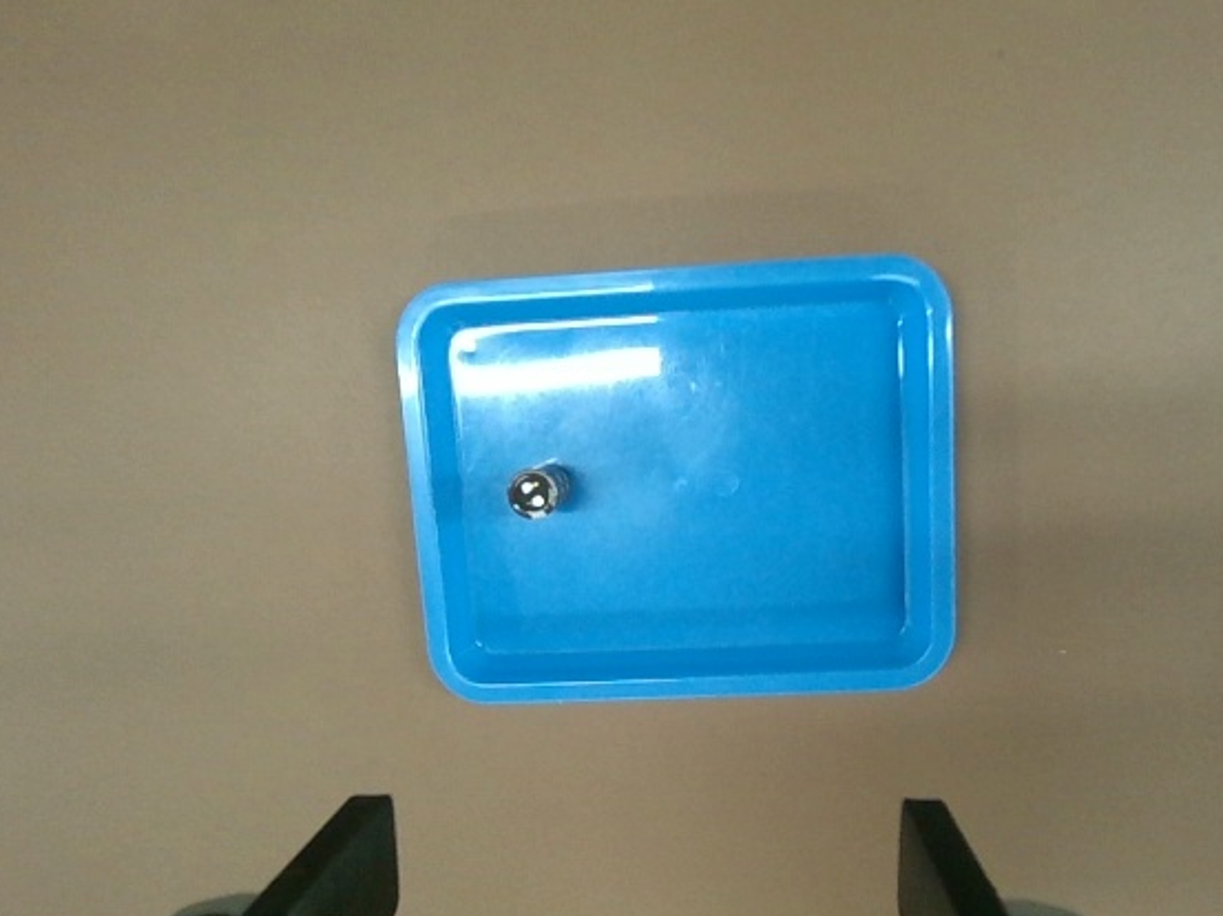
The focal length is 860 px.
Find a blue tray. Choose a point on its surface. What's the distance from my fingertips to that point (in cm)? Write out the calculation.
Where the fingertips would meet: at (647, 847), depth ≈ 16.4 cm
Blue tray: at (730, 425), depth ≈ 54.5 cm
Forward = object depth - fingertip depth = 54.5 - 16.4 = 38.1 cm
Right of the fingertips ≈ 2.9 cm
Down from the fingertips ≈ -12.4 cm
Distance = √(forward² + right² + down²) = √(38.1² + 2.9² + (-12.4)²) = 40.2 cm
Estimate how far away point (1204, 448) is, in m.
0.536
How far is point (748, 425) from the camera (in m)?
0.545
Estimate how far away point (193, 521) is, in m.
0.570
